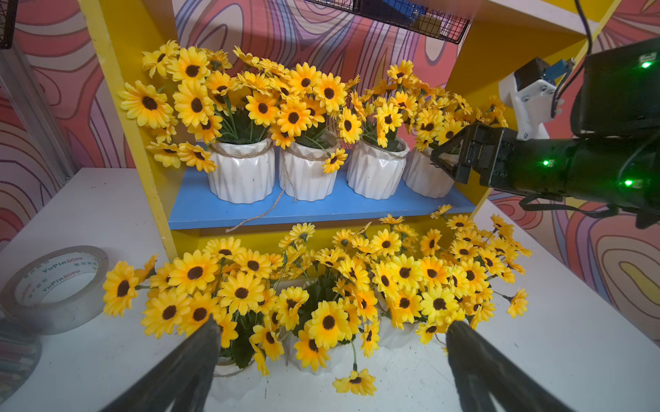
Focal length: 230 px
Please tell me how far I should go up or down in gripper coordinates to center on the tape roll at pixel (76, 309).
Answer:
6.0 inches down
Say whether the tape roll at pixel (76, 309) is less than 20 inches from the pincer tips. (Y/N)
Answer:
Y
